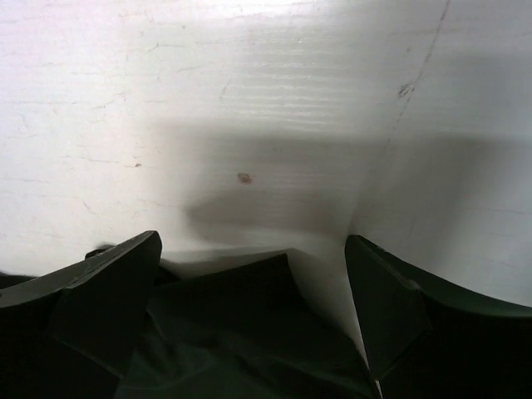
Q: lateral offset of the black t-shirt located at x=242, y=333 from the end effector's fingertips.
left by 0.8 centimetres

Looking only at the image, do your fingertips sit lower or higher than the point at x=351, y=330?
higher

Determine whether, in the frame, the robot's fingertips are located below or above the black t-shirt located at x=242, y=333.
above

